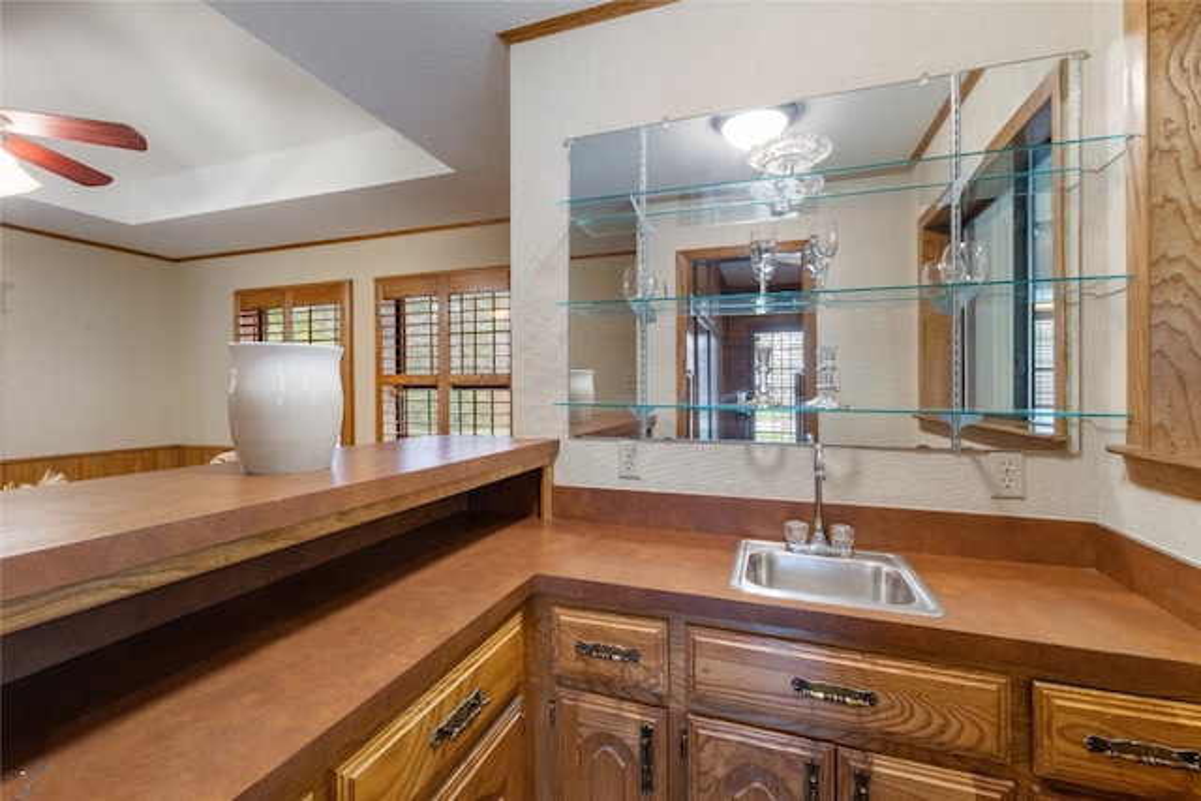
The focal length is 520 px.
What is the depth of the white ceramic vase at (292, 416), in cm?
96.3
